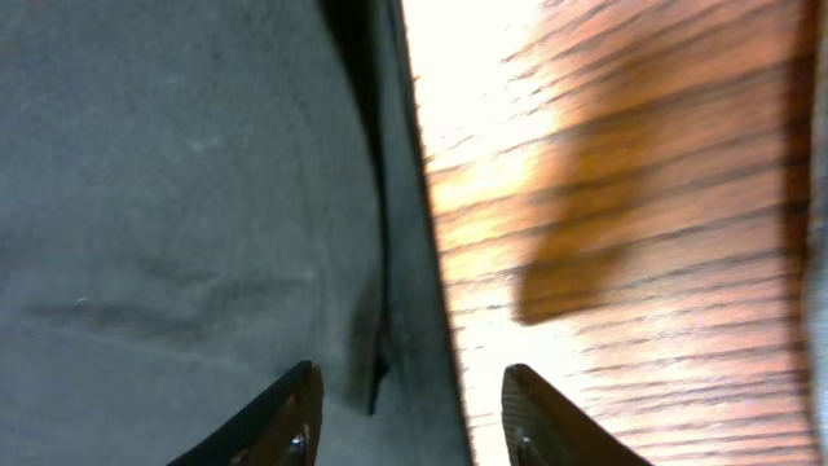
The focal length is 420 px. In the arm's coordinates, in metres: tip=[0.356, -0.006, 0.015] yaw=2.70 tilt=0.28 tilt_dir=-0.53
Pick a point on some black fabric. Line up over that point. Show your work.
Black fabric: pixel (216, 246)
Where the gripper would land: (434, 325)
Gap right in the image ≈ -0.070 m
Gap up in the image ≈ 0.015 m
Image right, in the arm's axes = (cos(yaw), sin(yaw)) = (cos(2.70), sin(2.70)) = (-0.904, 0.427)
Image up, in the arm's axes = (-sin(yaw), cos(yaw)) = (-0.427, -0.904)
Move = gap right × image right + gap up × image up = -0.070 × (-0.904, 0.427) + 0.015 × (-0.427, -0.904) = (0.057, -0.043) m
Target = tip + move = (0.356, -0.006) + (0.057, -0.043) = (0.413, -0.049) m
Distance to move = √(0.057² + (-0.043)²) = 0.071 m
Lined up already (within 0.02 m)? 0.071 ≥ 0.02, so no
